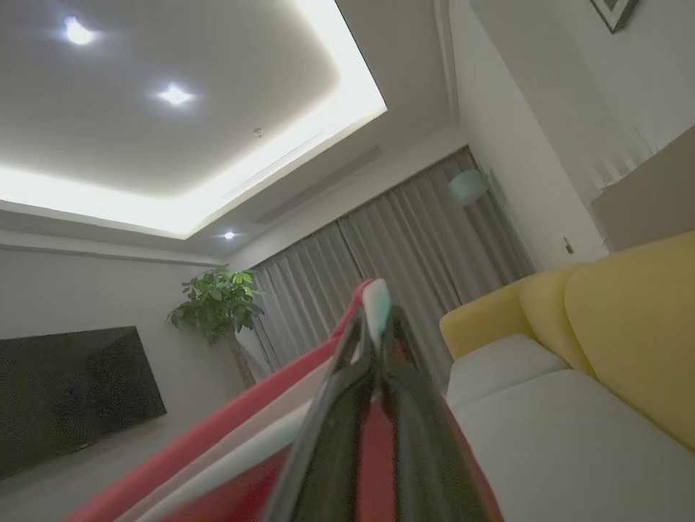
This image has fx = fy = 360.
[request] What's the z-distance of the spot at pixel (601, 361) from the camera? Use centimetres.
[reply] ~102.3 centimetres.
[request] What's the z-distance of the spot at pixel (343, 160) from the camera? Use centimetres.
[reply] ~351.6 centimetres.
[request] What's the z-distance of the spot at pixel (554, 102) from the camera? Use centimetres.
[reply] ~154.6 centimetres.
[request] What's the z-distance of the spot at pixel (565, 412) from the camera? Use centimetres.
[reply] ~89.0 centimetres.
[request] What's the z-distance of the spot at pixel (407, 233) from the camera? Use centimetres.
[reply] ~373.6 centimetres.
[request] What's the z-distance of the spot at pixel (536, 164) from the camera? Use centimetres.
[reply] ~185.4 centimetres.
